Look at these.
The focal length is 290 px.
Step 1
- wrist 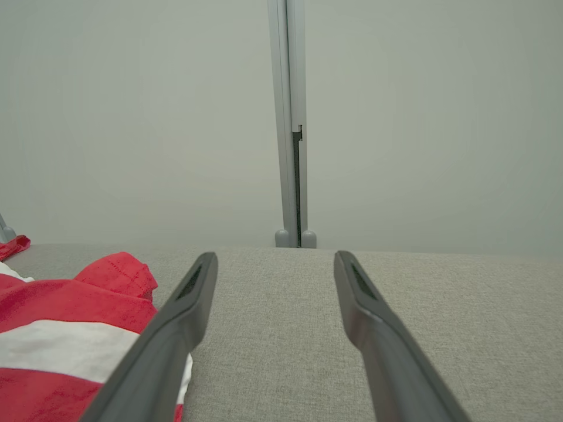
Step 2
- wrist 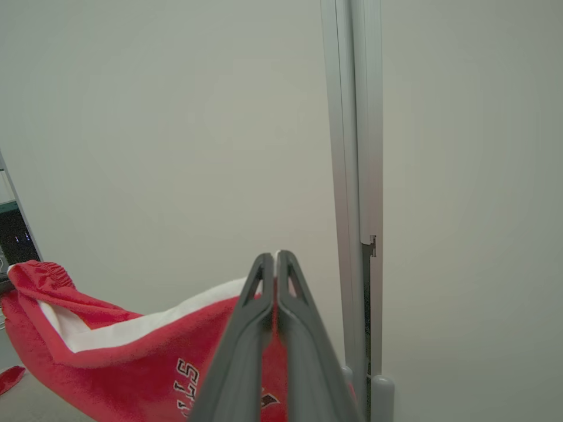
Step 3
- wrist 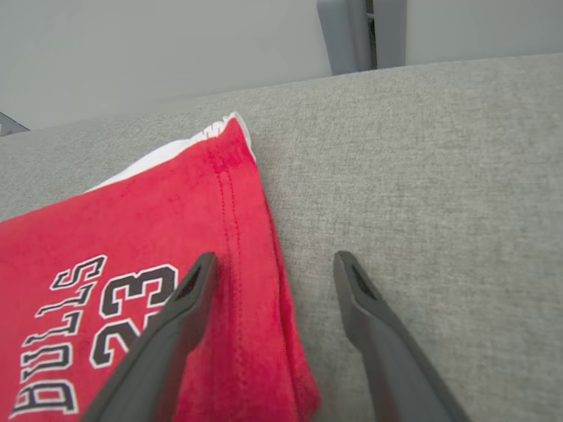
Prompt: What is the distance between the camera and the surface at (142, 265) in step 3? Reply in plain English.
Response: Roughly 11.4 cm from the viewpoint.

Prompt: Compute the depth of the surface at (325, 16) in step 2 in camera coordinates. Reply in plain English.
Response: That's 38.5 cm.

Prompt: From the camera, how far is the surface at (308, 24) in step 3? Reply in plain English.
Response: It's about 41.9 cm away.

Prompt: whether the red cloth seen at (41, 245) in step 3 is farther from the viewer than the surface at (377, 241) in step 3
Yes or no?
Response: yes

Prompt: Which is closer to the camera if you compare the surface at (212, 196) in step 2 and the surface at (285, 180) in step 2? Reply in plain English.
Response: The surface at (285, 180) in step 2 is nearer the lens.

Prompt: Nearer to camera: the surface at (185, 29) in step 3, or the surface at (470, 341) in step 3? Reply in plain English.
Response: Going with the surface at (470, 341) in step 3.

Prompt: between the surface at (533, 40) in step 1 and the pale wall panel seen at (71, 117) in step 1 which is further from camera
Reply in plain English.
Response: It would be the pale wall panel seen at (71, 117) in step 1.

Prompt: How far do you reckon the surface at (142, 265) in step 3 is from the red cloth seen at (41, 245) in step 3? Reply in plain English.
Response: It's about 6.1 cm.

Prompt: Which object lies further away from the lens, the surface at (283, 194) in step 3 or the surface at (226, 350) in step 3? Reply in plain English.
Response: The surface at (283, 194) in step 3 is further.

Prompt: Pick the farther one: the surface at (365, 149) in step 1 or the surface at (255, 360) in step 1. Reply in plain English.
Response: the surface at (365, 149) in step 1

